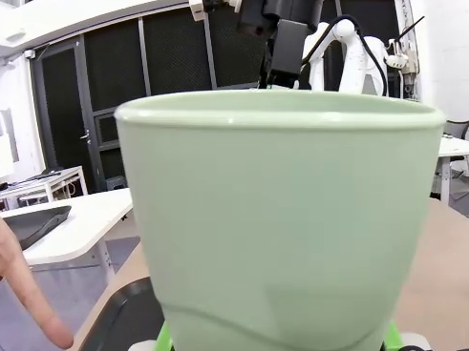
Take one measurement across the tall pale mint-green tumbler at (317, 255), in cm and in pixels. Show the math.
Actual size ~ 6.3 cm
Endpoints: (147, 259), (413, 254)
Size in the image = sqrt((413 - 147)**2 + (259 - 254)**2) = 266 px
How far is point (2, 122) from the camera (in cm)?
374.0
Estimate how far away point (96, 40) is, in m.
3.887
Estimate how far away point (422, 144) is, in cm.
6.3
